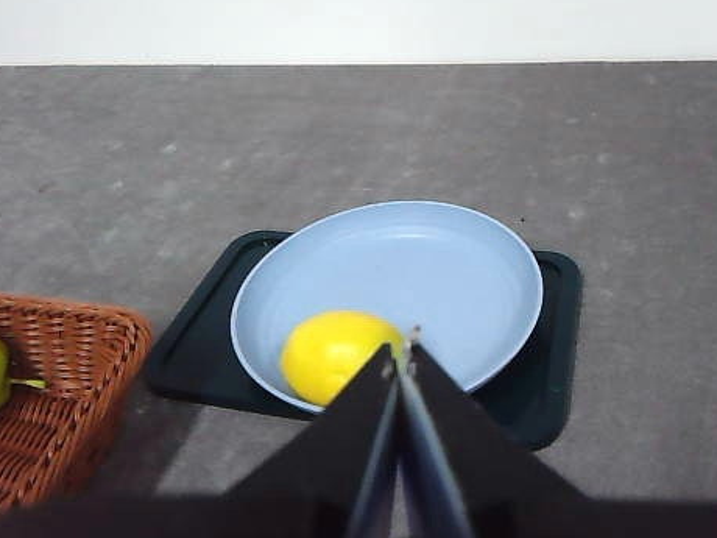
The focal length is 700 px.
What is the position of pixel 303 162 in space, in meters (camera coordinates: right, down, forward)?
(-0.052, -0.100, 0.660)

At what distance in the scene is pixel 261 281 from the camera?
48.7 centimetres

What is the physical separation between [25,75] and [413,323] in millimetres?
750

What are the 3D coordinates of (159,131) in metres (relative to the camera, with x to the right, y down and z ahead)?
(-0.211, -0.147, 0.757)

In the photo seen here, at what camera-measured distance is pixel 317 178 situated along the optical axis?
2.079 feet

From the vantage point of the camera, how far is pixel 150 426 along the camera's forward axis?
1.451 ft

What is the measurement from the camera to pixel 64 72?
0.940 meters

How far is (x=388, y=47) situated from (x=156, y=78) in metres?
0.295

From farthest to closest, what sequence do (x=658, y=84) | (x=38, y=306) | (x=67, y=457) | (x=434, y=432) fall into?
(x=658, y=84), (x=38, y=306), (x=67, y=457), (x=434, y=432)

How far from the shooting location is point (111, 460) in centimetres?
42.7

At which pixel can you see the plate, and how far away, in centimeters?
[420, 265], 49.7 centimeters

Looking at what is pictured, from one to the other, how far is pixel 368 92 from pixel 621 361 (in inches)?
17.52

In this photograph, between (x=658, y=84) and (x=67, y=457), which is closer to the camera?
(x=67, y=457)

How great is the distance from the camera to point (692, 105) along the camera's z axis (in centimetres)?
63.1

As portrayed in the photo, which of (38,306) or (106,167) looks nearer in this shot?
(38,306)

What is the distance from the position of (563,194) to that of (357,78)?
324 mm

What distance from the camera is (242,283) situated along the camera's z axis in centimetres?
53.0

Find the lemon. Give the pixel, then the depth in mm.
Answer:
[334, 353], 381 mm

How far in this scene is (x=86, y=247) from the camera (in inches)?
23.94
